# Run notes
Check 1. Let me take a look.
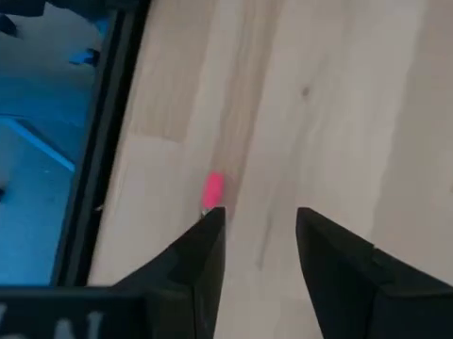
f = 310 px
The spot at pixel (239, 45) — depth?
I'd say 22.1 cm.
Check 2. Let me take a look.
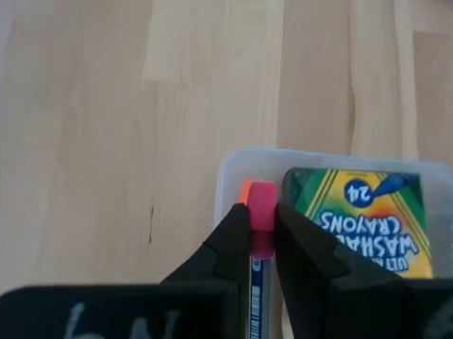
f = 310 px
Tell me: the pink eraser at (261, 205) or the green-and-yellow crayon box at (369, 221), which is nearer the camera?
The pink eraser is the nearer one.
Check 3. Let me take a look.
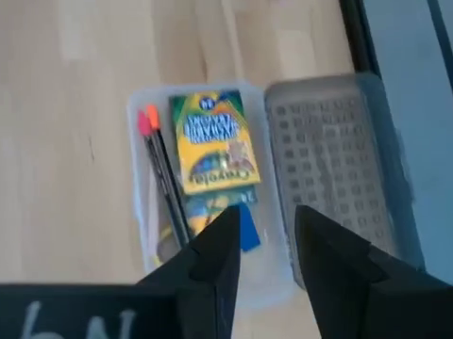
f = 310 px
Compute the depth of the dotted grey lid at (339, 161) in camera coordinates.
That's 34.4 cm.
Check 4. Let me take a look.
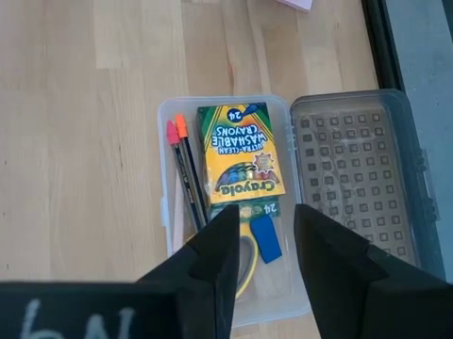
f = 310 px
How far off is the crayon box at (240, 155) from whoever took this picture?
Its depth is about 29.3 cm.
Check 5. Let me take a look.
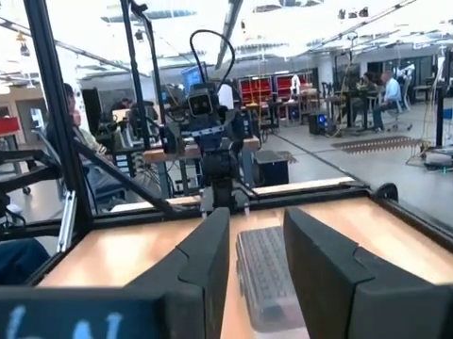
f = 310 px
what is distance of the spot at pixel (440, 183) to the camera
It's about 320.7 cm away.
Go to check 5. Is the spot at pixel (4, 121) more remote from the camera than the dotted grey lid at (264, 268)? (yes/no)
yes
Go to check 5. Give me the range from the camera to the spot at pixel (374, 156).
It's roughly 459.3 cm from the lens.
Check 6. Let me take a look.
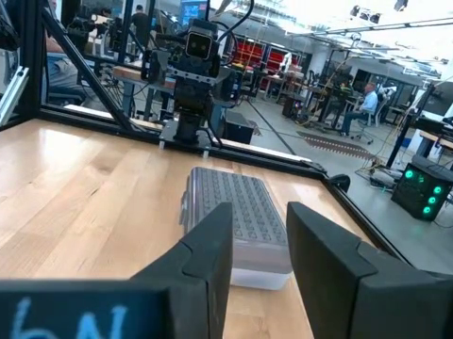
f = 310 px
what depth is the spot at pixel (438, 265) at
Somewhere near 235.8 cm.
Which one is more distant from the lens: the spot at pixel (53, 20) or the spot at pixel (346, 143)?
The spot at pixel (346, 143) is deeper.
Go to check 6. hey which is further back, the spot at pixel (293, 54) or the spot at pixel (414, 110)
The spot at pixel (293, 54), I'd say.
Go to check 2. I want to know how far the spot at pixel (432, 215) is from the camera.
Around 16.1 cm.
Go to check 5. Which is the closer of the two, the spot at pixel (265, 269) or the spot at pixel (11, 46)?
The spot at pixel (265, 269) is closest.
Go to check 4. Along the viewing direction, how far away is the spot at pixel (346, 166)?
About 34.5 cm.
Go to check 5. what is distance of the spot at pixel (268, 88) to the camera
546.0 cm, roughly.
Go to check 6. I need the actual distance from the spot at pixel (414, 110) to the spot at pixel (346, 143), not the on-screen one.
I'd say 140.1 cm.
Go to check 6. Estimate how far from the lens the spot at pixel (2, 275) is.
The spot at pixel (2, 275) sits about 28.6 cm away.
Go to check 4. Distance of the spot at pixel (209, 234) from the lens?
The depth is 7.8 cm.
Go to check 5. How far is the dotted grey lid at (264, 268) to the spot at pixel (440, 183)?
Looks like 360.7 cm.
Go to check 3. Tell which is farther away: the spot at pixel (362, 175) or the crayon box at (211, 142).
The farther one is the spot at pixel (362, 175).
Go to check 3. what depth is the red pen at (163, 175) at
Roughly 29.6 cm.
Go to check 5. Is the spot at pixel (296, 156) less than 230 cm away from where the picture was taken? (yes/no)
no
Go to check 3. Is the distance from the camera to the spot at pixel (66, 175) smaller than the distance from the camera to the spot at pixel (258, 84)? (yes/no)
yes
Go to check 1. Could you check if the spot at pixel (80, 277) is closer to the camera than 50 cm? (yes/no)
yes
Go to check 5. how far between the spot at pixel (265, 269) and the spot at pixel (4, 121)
Best guess: 502.1 cm.
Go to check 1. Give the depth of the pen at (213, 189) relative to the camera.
Maybe 21.9 cm.
